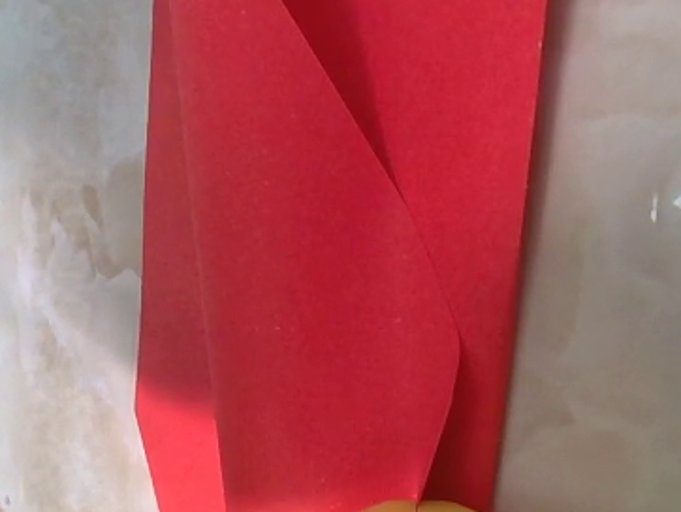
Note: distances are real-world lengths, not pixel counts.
- Tell me the distance between pixel <633, 462> and pixel <542, 281>.
- Roughly 2.1 cm
- How far is pixel <128, 85> from me, looking through this camera?
- Roughly 15.8 cm
- What's the range from the camera to pixel <247, 117>?
- Roughly 10.6 cm
